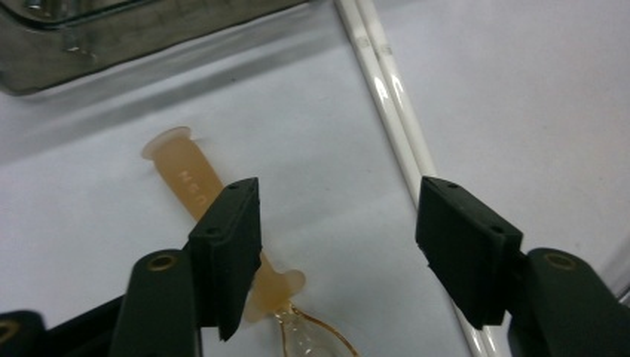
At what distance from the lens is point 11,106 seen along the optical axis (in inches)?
5.26

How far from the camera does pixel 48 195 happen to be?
0.427ft

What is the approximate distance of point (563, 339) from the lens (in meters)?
0.048

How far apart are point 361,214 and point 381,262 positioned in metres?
0.022

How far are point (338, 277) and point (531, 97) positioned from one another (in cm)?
12.7

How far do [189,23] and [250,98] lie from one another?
0.038m

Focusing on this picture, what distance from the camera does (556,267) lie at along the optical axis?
0.208 ft

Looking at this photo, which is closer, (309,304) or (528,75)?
(309,304)

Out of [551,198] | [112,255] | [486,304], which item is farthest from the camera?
[551,198]

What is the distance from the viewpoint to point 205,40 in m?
0.145

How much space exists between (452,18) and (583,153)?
0.091m

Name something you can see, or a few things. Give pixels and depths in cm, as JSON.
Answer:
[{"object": "small plastic spoon", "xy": [187, 174], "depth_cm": 12.0}]

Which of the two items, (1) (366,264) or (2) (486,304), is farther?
(1) (366,264)

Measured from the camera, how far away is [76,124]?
0.444 ft

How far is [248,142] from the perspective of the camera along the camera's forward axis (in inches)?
5.56

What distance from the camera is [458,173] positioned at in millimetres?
147

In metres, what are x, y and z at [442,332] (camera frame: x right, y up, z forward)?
(0.054, -0.065, 0.136)

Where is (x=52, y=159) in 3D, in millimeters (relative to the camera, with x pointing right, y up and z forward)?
(-109, 8, 132)
